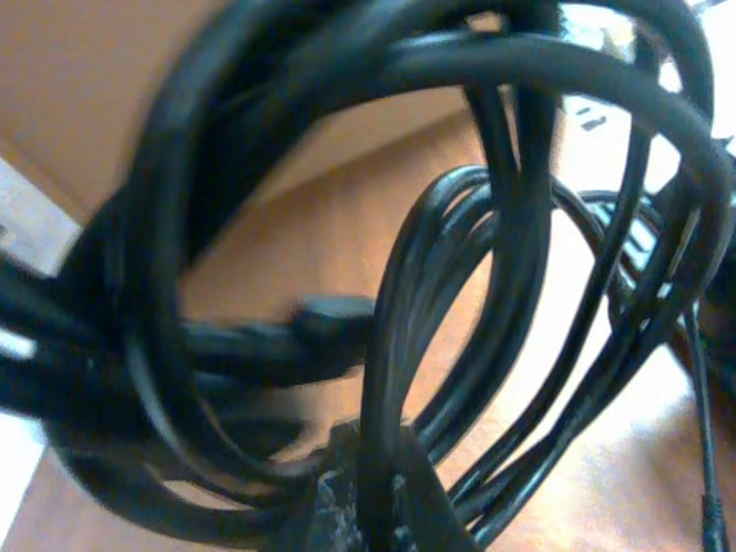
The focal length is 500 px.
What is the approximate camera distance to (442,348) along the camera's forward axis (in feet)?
1.627

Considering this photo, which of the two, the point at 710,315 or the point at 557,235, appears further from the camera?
the point at 557,235

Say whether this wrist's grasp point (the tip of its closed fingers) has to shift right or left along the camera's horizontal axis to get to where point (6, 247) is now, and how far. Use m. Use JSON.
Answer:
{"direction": "left", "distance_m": 0.519}

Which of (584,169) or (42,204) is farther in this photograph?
(42,204)

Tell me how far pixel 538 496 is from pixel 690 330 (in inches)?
6.63

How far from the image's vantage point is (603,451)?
362mm

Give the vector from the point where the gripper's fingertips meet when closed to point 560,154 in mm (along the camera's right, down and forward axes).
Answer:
(243, -190, 531)

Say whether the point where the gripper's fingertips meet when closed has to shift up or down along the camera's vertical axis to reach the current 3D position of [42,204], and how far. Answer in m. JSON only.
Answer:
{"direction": "up", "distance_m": 0.151}

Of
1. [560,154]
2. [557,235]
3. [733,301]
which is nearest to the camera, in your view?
[733,301]

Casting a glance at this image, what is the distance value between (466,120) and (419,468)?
772 millimetres

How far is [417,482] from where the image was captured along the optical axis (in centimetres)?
7.0

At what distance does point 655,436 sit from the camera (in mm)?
353

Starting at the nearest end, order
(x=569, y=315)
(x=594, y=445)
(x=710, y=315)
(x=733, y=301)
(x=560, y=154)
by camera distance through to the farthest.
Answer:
(x=733, y=301), (x=710, y=315), (x=594, y=445), (x=569, y=315), (x=560, y=154)

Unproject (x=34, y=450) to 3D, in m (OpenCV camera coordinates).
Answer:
(-0.436, 0.228, 0.661)

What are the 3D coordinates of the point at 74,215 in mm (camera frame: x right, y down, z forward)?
(-513, -106, 884)

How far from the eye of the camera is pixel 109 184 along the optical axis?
2.799 ft

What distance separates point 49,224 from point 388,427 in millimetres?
919

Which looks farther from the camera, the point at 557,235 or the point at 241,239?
the point at 241,239

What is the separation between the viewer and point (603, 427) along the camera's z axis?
374 millimetres

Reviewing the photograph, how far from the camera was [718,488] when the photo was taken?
12.42 inches

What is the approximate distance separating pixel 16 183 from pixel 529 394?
0.827 m

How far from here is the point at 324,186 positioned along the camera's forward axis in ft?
2.743

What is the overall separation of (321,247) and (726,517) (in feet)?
1.768

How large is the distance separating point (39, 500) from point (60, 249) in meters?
0.402

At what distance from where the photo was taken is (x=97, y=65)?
0.726 metres

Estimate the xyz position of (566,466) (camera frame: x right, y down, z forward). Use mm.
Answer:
(149, 143, 366)

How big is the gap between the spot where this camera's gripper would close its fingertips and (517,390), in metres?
0.359
